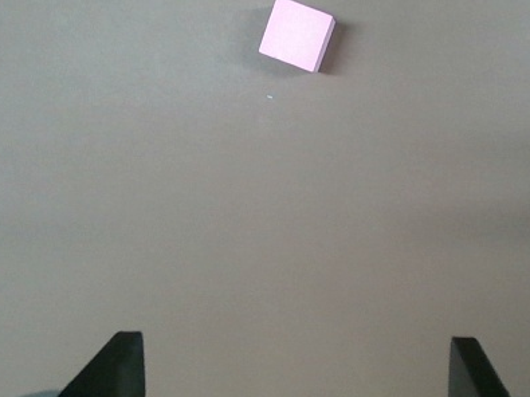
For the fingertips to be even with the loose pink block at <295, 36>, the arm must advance 37.8 centimeters.
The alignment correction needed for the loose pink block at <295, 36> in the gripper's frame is 2.5 centimeters to the left and 16.1 centimeters up.
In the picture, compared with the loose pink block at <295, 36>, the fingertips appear lower.
